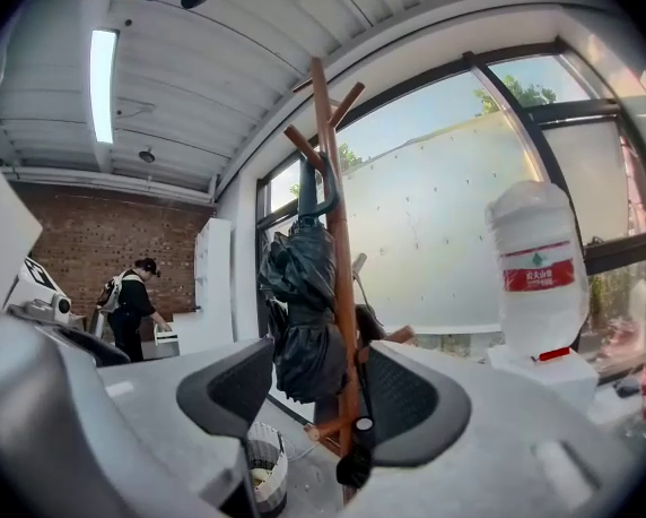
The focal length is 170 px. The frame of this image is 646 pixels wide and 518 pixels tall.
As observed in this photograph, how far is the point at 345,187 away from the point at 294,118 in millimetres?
855

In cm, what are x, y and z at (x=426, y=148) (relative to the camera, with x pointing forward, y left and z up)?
(90.9, -67.9, 72.1)

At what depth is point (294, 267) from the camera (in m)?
0.181

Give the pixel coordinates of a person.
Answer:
(133, 300)

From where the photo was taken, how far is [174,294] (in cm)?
212.2

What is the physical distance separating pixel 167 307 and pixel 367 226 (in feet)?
9.689

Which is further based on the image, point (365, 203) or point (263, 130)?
point (263, 130)

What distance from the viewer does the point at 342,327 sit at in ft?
0.706

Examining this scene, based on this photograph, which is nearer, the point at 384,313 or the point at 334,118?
the point at 334,118

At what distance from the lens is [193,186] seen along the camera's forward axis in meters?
2.430

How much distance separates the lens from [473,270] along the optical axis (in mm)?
735

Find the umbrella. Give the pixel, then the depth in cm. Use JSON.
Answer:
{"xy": [303, 311], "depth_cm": 18.1}

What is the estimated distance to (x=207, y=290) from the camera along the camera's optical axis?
1.608m

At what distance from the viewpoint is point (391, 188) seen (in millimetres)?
1072

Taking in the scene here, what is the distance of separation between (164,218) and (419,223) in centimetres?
334.8

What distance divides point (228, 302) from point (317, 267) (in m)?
1.919

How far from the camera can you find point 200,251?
2.013 meters

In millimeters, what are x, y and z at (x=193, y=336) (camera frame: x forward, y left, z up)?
(1376, 1284, -773)

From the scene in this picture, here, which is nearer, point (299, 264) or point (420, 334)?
point (299, 264)
